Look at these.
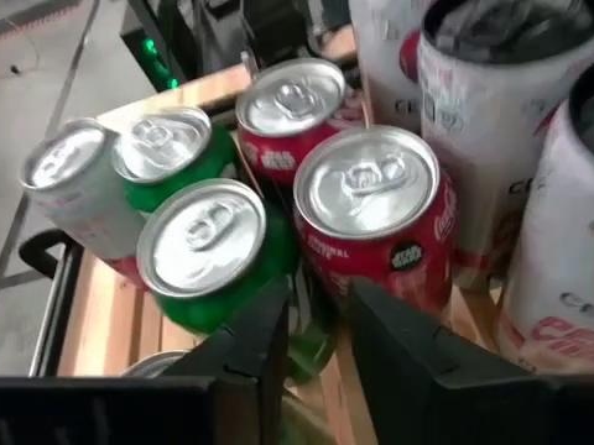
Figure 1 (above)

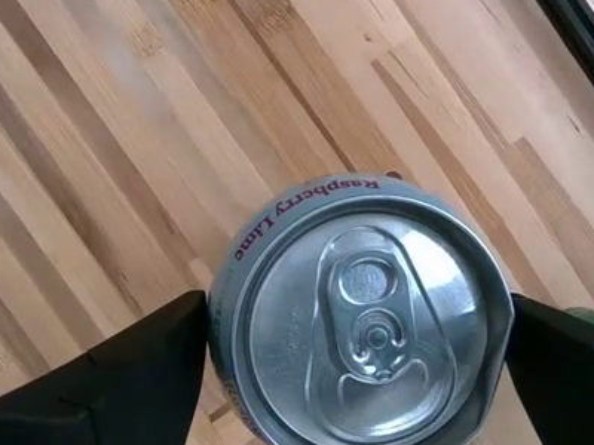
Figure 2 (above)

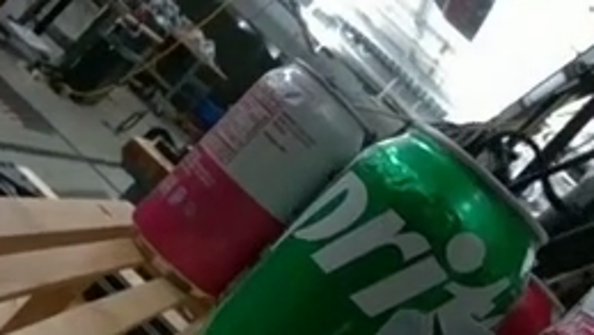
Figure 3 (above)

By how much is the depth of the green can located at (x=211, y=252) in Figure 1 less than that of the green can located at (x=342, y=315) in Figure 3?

4.7 cm

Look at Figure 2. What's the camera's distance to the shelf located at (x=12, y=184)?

21.4 cm

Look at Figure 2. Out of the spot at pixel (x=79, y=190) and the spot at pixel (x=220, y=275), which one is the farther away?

The spot at pixel (x=79, y=190)

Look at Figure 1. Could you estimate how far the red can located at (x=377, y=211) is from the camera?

13.9 cm

